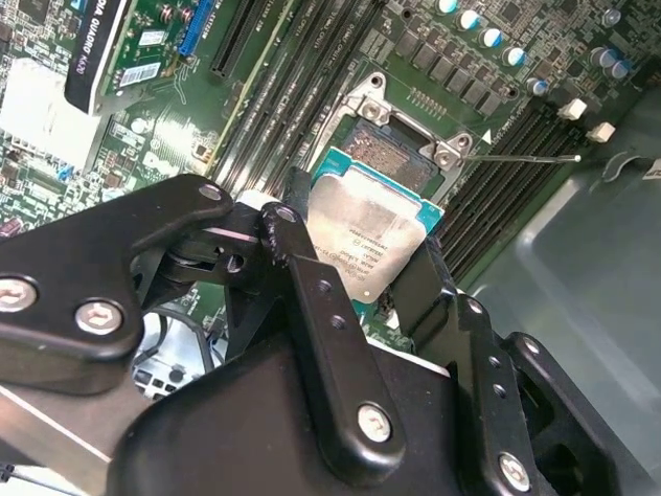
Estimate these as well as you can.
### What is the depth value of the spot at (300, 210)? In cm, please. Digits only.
12.0

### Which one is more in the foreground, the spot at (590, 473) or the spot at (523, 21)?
spot at (590, 473)

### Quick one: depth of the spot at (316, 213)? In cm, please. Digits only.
13.9

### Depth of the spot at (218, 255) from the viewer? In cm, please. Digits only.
10.5

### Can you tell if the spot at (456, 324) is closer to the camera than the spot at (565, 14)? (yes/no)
yes

